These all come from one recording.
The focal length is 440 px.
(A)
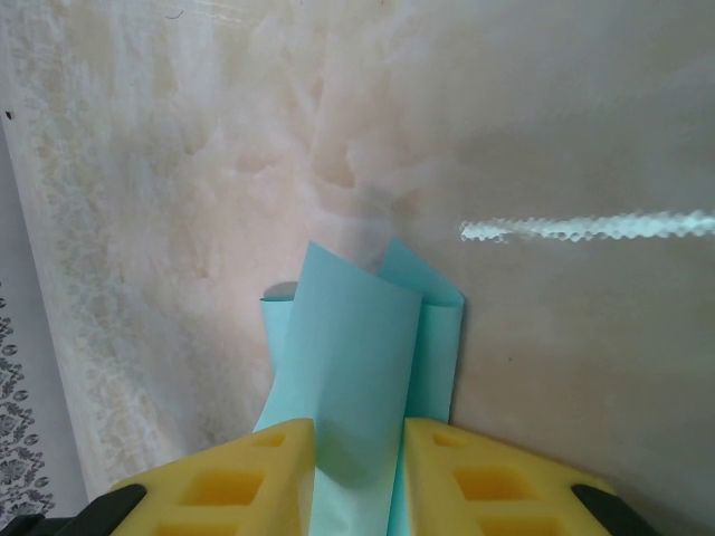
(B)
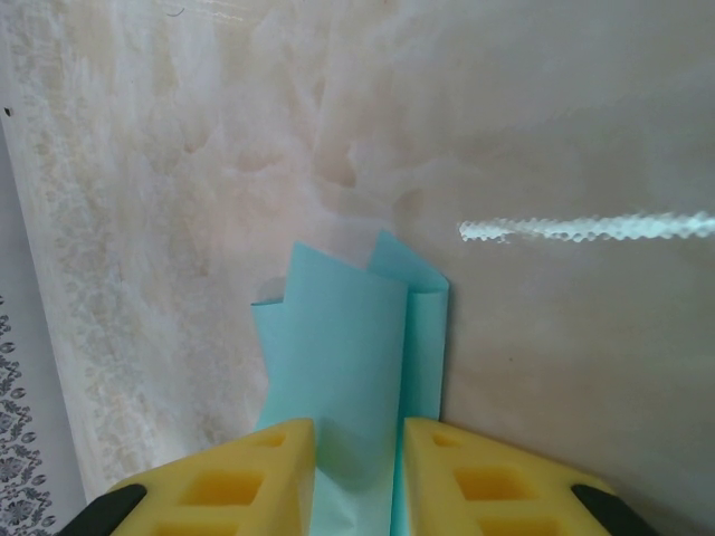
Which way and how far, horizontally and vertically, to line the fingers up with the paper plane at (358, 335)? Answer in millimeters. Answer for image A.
left 1mm, up 24mm

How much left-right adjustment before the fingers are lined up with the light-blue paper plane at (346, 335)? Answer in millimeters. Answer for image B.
left 3mm

